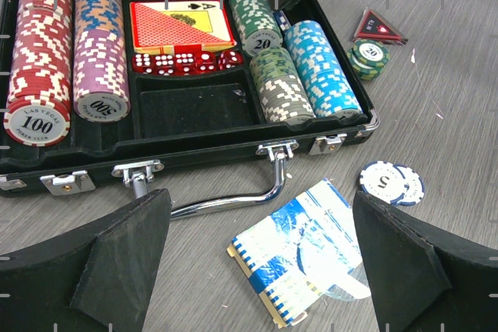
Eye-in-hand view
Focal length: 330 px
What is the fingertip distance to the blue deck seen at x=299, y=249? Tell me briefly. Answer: The separation between the fingertips and the blue deck seen at x=299, y=249 measures 3.7 inches.
